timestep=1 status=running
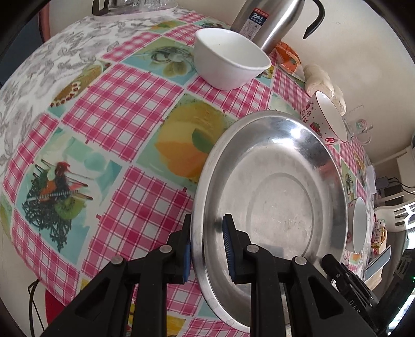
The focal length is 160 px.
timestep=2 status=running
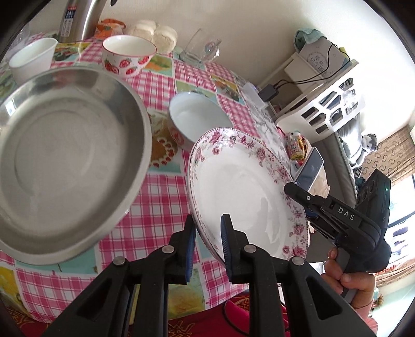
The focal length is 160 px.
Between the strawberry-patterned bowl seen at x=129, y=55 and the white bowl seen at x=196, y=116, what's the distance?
Estimated: 16.7 cm.
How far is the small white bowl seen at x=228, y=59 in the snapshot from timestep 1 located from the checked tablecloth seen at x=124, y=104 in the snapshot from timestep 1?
Approximately 13.4 cm.
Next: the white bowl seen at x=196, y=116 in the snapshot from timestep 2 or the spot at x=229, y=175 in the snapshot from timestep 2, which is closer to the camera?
The spot at x=229, y=175 in the snapshot from timestep 2 is closest.
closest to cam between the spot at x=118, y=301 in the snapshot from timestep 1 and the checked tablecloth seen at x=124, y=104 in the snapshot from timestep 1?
The spot at x=118, y=301 in the snapshot from timestep 1, I think.
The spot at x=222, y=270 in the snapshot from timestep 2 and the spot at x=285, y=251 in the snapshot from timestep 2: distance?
Around 9.4 cm, point to point.
